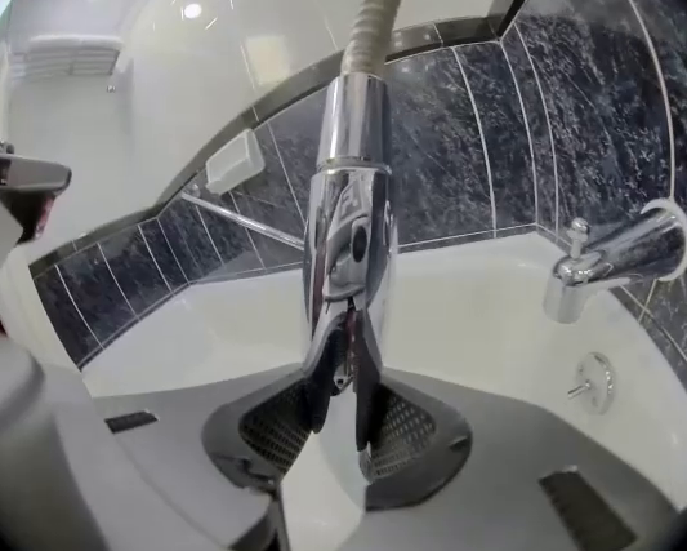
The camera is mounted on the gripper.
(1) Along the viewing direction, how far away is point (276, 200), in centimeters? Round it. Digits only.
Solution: 51
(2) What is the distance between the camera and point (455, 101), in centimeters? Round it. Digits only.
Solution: 27
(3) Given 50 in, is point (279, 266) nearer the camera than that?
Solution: Yes.
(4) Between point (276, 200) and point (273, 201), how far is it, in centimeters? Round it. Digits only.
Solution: 1
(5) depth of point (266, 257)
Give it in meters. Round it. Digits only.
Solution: 0.64
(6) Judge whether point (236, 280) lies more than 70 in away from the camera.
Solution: No.
